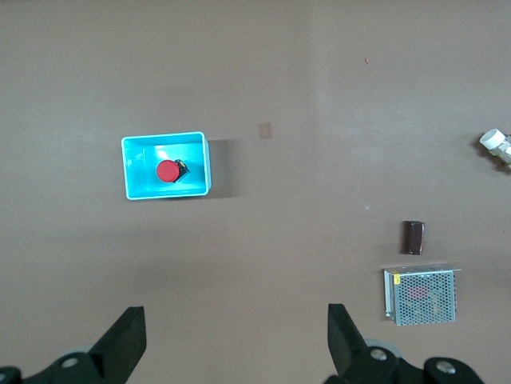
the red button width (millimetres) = 38
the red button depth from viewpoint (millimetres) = 523
